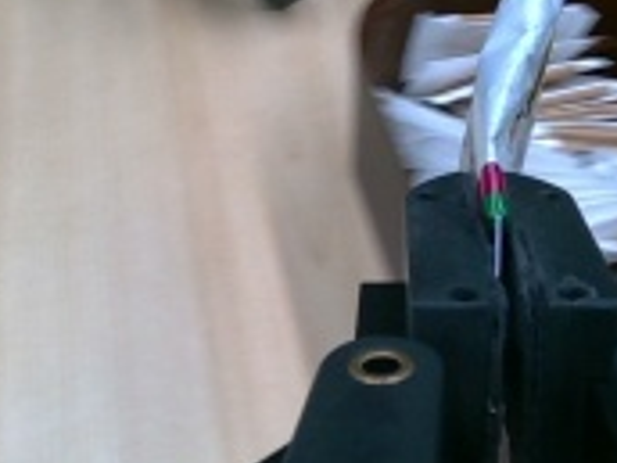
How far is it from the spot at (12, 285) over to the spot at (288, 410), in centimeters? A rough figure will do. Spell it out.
ten centimetres
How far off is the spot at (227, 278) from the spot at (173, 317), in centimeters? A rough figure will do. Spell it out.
two centimetres
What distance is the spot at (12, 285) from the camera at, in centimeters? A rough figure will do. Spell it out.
twenty-seven centimetres
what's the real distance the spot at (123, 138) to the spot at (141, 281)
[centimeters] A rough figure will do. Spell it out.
seven centimetres
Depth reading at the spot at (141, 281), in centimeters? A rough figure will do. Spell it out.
twenty-seven centimetres
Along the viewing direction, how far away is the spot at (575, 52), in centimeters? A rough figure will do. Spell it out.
twenty-eight centimetres
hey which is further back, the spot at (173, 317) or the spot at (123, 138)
the spot at (123, 138)
